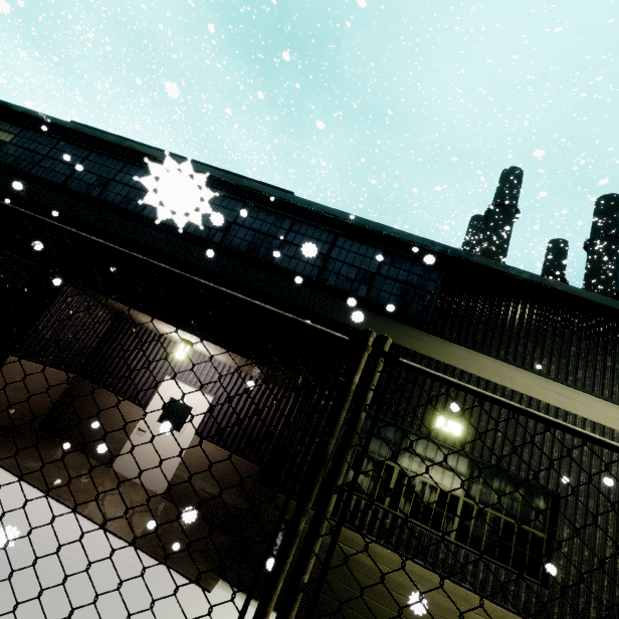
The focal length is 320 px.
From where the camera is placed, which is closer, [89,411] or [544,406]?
[544,406]

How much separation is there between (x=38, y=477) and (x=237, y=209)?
274 inches

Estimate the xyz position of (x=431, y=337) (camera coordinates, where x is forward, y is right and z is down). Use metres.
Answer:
(6.87, 2.60, 0.58)

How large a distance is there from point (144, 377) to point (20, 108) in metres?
9.25

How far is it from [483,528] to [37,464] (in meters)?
8.43

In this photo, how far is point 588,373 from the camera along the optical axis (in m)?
6.51

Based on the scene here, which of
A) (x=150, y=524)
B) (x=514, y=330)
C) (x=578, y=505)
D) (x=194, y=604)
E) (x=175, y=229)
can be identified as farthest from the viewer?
(x=175, y=229)

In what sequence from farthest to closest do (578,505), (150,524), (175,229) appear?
1. (175,229)
2. (578,505)
3. (150,524)

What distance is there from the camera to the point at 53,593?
3.56 metres

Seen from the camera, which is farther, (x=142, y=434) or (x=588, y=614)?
(x=142, y=434)

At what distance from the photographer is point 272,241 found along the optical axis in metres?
8.08

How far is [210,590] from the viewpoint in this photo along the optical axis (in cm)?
490

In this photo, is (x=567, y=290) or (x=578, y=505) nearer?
(x=578, y=505)

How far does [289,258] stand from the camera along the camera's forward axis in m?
7.87

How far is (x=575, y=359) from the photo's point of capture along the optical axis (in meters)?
6.62

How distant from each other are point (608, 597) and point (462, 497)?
7.86 feet

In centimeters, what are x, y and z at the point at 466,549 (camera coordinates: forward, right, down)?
(548, 266, 405)

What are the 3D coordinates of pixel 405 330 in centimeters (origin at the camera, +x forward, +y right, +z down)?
(695, 207, 44)

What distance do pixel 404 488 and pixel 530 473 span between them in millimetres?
2268

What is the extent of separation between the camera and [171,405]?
8.46m

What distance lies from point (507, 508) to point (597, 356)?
3.63 meters

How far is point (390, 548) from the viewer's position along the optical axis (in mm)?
5421

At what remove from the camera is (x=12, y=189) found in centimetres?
876
